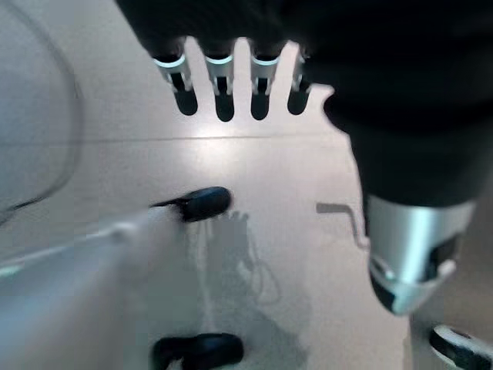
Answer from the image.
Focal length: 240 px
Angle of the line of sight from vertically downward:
7°
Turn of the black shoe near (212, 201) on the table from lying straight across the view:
14°
